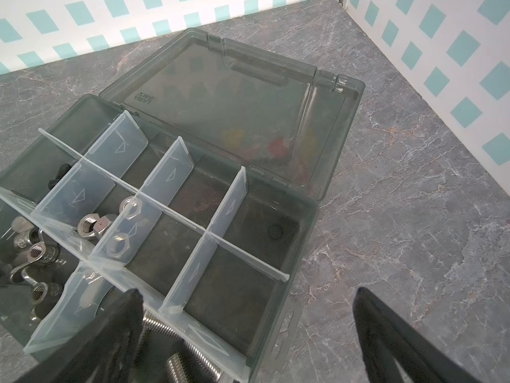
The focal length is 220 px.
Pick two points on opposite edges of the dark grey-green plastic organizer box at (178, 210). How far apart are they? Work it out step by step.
Real span ≈ 31.0 cm
Edge pixels: (12, 163), (303, 247)
Span in the image = √((303 − 12)² + (247 − 163)²) = 303 px
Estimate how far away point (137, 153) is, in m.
0.273
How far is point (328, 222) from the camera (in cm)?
23.4
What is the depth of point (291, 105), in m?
0.303
